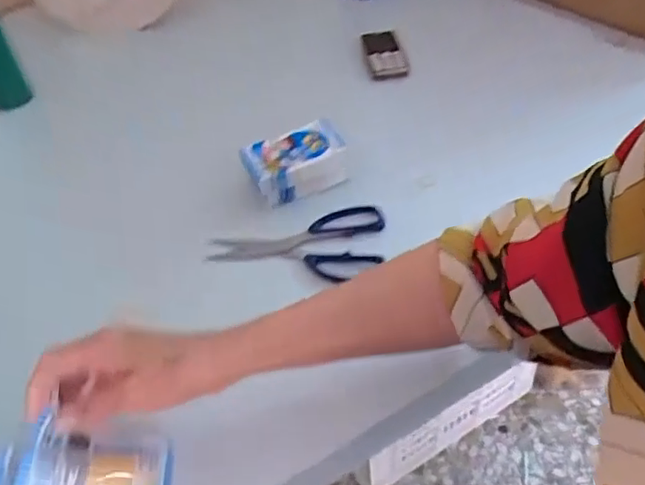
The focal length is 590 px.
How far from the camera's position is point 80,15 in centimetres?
113.8

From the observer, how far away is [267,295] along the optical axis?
1.831m

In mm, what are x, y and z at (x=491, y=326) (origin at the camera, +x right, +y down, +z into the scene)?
(115, 57, 401)

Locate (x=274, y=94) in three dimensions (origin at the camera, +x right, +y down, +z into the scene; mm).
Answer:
(-106, -327, 1303)

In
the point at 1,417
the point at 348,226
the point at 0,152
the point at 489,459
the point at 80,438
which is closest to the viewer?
the point at 80,438

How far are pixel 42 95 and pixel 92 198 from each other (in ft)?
1.115

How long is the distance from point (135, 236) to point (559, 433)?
1123mm

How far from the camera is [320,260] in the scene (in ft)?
1.904

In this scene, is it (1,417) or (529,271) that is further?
(1,417)

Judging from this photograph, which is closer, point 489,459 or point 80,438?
point 80,438

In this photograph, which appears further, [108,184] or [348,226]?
[108,184]

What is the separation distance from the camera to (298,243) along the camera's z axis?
0.611 metres

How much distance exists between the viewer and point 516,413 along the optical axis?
1183 millimetres

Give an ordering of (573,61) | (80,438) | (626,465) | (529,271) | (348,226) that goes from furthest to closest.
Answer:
1. (573,61)
2. (348,226)
3. (80,438)
4. (529,271)
5. (626,465)

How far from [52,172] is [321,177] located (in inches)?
38.57

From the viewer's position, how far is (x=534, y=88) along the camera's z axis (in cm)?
108.3

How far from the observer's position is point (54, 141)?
1316 millimetres

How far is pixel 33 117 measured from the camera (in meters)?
1.245

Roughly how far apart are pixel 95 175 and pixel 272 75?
0.514 m

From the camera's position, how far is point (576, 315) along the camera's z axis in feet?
1.008

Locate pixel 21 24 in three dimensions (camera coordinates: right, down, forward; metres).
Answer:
(-0.539, -0.391, 1.058)

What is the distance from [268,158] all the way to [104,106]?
0.719m

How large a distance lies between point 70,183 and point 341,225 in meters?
1.044
